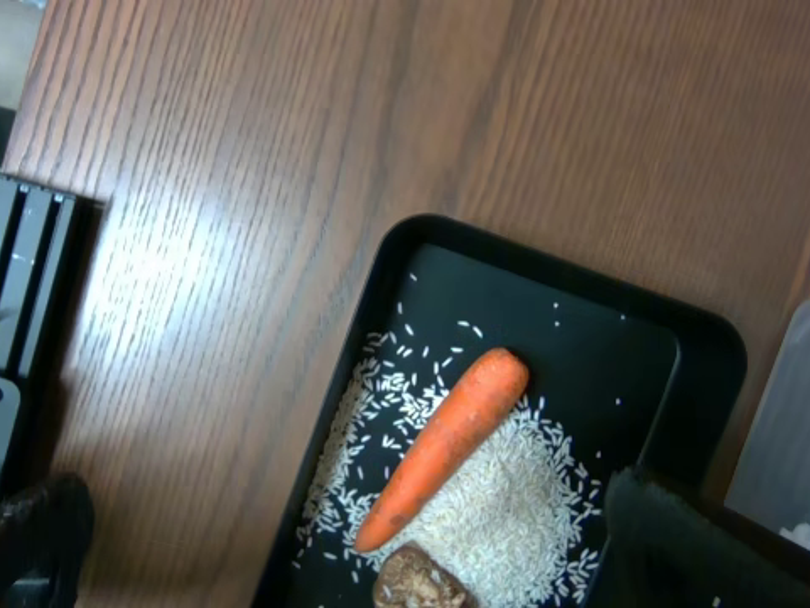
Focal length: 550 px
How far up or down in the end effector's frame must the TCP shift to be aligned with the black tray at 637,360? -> Shift 86 millimetres down.
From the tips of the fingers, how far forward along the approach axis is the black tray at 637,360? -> 184 millimetres forward.
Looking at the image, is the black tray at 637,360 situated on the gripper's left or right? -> I'm going with right.
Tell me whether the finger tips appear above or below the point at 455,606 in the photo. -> The finger tips appear above the point at 455,606 in the photo.
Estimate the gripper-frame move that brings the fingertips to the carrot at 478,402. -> It's 65 millimetres right, 94 millimetres down and 156 millimetres forward in the gripper's frame.
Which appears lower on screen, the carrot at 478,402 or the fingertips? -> The fingertips are lower in the camera image.
